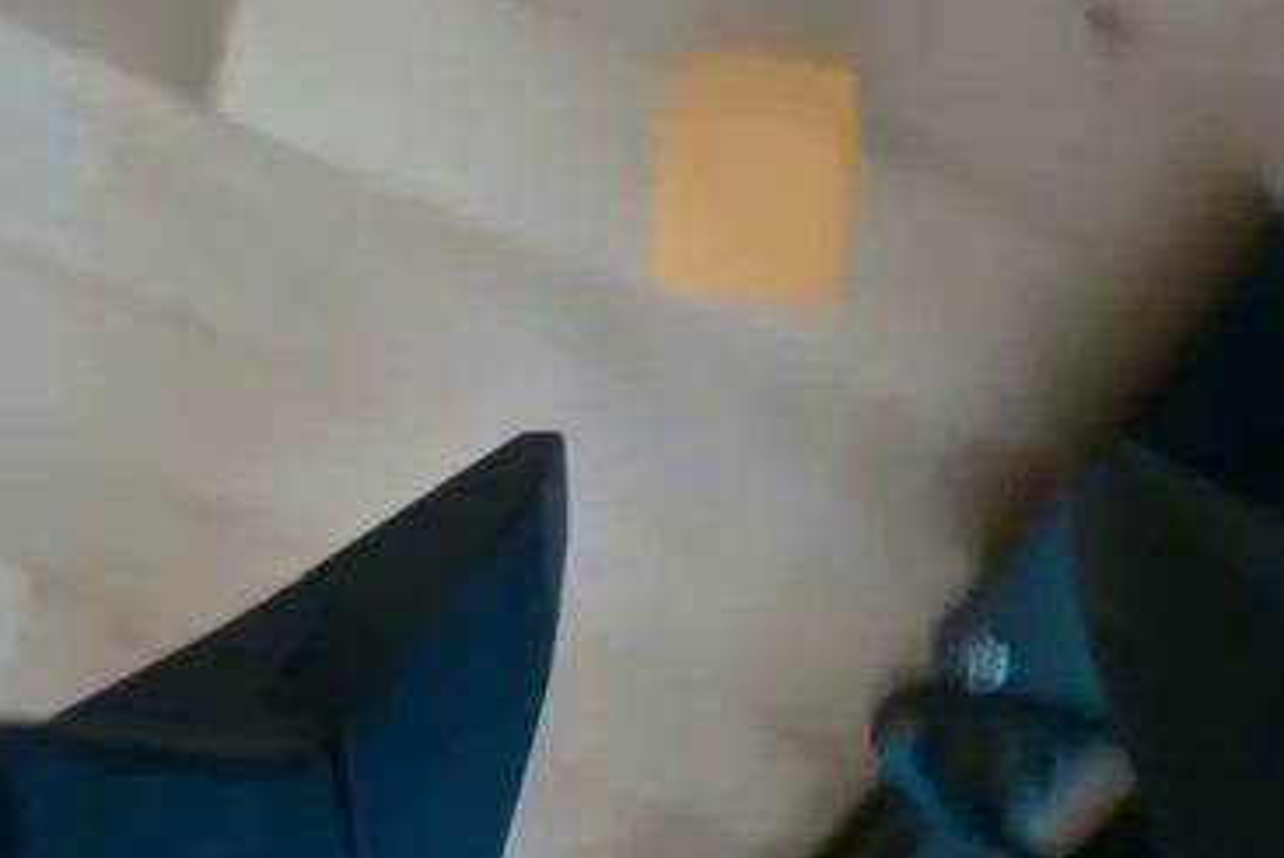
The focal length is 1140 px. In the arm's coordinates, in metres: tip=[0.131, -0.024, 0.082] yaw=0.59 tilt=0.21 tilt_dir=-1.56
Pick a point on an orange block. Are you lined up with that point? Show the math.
Orange block: pixel (750, 176)
Where the gripper would land: (843, 171)
Error right in the image: about -0.013 m
Error up in the image: about -0.002 m
Image right, in the arm's axes = (cos(yaw), sin(yaw)) = (cos(0.59), sin(0.59)) = (0.831, 0.556)
Image up, in the arm's axes = (-sin(yaw), cos(yaw)) = (-0.556, 0.831)
Move = error right * image right + error up * image up = -0.013 * (0.831, 0.556) + (-0.002) * (-0.556, 0.831) = (-0.010, -0.009) m
Target = tip + move = (0.131, -0.024) + (-0.010, -0.009) = (0.121, -0.033) m
Distance to move = sqrt((-0.010)^2 + (-0.009)^2) = 0.013 m
Lined up (within 0.02 m)? 0.013 < 0.02, so yes
